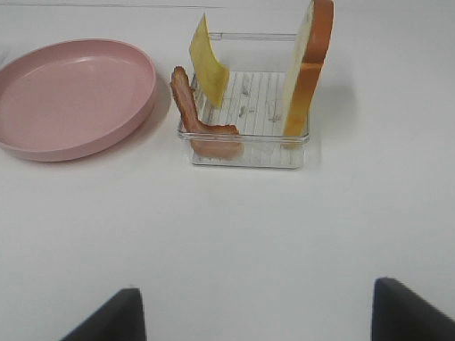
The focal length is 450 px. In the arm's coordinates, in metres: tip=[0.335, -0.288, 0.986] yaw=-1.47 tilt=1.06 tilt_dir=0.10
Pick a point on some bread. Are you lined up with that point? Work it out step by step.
Bread: pixel (310, 62)
Spot straight below the gripper: below the picture
Error right in the picture: about 0.059 m
Error up in the picture: about 0.305 m
Picture right, in the arm's axes = (cos(yaw), sin(yaw)) = (cos(-1.47), sin(-1.47)) = (0.101, -0.995)
Picture up, in the arm's axes = (-sin(yaw), cos(yaw)) = (0.995, 0.101)
Move = error right * picture right + error up * picture up = 0.059 * (0.101, -0.995) + 0.305 * (0.995, 0.101) = (0.309, -0.028) m
Goal = tip + move = (0.335, -0.288) + (0.309, -0.028) = (0.644, -0.316) m
Length of the move = sqrt(0.309^2 + (-0.028)^2) = 0.310 m
Lined up (within 0.02 m)? 0.310 >= 0.02, so no
